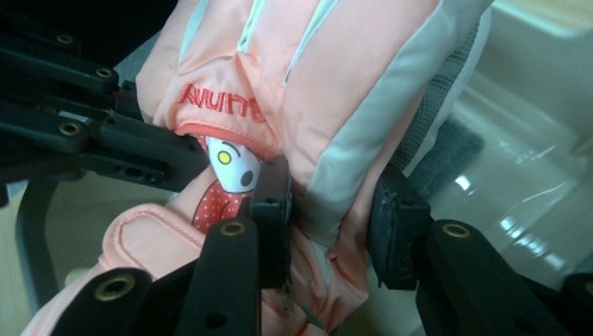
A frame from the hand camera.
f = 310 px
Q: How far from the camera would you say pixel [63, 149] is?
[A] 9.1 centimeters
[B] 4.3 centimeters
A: [A] 9.1 centimeters
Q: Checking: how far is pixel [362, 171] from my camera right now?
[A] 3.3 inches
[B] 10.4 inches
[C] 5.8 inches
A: [A] 3.3 inches
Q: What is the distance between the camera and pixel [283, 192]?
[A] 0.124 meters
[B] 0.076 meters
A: [B] 0.076 meters
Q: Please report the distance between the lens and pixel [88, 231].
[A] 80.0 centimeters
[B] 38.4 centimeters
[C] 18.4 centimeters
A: [C] 18.4 centimeters
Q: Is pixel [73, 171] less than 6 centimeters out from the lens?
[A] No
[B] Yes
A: [A] No
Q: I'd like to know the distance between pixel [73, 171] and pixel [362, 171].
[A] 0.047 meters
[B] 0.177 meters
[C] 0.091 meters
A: [C] 0.091 meters
